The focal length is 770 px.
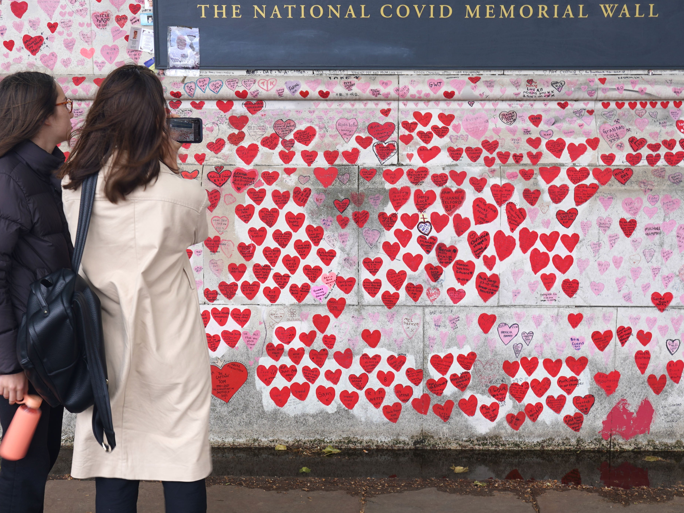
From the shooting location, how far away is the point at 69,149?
4523 mm

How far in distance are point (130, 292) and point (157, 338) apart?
7.1 inches

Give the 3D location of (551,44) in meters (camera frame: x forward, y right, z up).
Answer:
(4.23, 1.15, 1.16)

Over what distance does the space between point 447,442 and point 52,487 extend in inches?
81.2

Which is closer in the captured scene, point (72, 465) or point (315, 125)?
point (72, 465)

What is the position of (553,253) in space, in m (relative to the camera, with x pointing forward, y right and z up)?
(4.15, 1.15, 0.01)

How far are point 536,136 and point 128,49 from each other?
229cm

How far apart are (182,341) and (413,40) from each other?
8.05 feet

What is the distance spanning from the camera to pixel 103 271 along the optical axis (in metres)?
2.50

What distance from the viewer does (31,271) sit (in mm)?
2580

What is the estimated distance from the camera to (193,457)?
2.54 meters

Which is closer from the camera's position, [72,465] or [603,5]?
[72,465]

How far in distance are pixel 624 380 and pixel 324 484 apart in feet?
5.68

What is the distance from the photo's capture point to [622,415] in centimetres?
416

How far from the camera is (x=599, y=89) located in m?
4.18

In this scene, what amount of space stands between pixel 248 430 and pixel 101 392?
1.93 metres

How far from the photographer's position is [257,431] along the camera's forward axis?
14.1ft

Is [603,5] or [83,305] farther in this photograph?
[603,5]

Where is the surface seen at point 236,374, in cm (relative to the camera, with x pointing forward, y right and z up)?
(428, -59, -66)

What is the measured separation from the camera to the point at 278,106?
4.29m

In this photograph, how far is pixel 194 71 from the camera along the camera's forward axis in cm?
437
